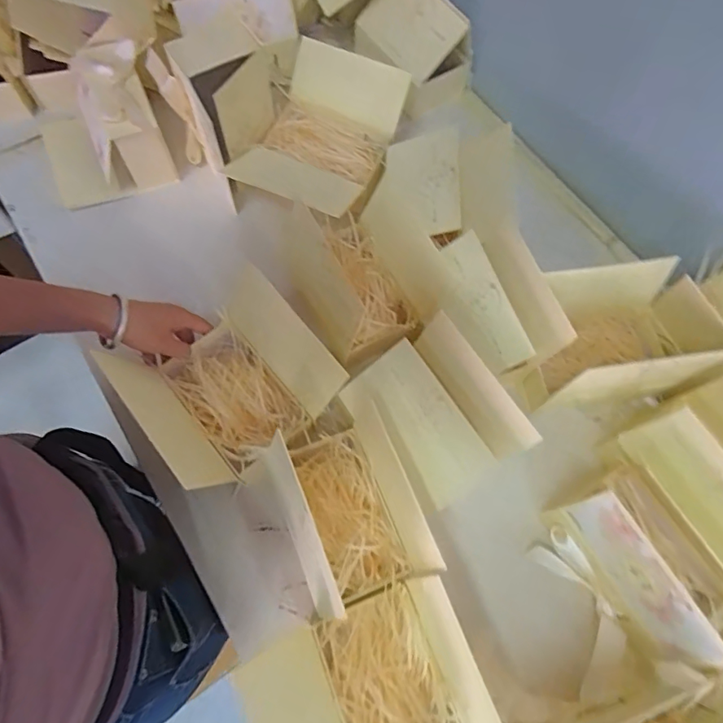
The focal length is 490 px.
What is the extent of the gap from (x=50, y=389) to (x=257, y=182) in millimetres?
667

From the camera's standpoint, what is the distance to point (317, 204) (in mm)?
571

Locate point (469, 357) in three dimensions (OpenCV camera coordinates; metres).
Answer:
(0.109, -0.005, 0.494)

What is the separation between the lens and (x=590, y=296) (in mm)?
568

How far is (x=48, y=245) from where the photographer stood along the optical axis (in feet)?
2.17

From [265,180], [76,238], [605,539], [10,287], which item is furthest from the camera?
[76,238]

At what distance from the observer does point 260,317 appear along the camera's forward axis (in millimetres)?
553

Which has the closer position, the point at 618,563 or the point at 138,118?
the point at 618,563

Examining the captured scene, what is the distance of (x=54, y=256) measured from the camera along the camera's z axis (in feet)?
2.17

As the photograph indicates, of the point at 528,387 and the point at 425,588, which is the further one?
the point at 528,387

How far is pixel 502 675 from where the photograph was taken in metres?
0.50

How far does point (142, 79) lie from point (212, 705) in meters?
1.20

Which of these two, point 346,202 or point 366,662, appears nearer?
point 366,662

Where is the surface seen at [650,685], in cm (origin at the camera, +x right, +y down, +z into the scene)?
(28.2, 31.7, 47.8)

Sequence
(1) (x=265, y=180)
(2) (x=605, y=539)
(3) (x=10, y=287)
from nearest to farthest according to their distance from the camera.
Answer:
(3) (x=10, y=287), (2) (x=605, y=539), (1) (x=265, y=180)

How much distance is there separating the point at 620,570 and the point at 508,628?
139mm

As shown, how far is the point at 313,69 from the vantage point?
2.201ft

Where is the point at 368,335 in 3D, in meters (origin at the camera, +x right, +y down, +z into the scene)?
(0.008, -0.031, 0.567)

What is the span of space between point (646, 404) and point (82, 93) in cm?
83.5

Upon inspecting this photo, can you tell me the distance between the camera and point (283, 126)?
679 millimetres

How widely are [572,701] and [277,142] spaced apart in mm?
734

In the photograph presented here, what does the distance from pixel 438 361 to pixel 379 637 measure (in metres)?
0.29

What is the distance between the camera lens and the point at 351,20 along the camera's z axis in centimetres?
81.0
